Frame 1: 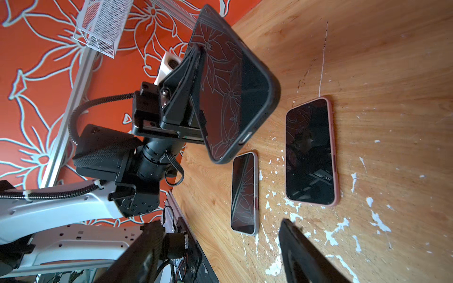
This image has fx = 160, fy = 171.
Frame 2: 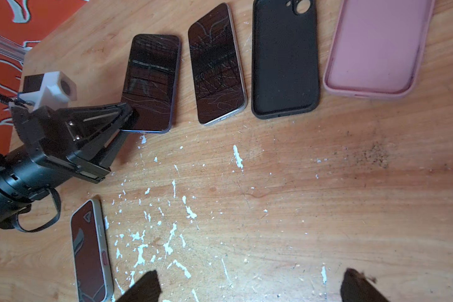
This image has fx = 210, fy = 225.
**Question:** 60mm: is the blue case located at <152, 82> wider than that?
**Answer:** yep

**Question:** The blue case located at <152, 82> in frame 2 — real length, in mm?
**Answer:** 147mm

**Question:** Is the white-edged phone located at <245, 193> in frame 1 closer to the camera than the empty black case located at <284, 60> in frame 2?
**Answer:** nope

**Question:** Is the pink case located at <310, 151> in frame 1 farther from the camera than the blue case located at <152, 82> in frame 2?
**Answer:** nope

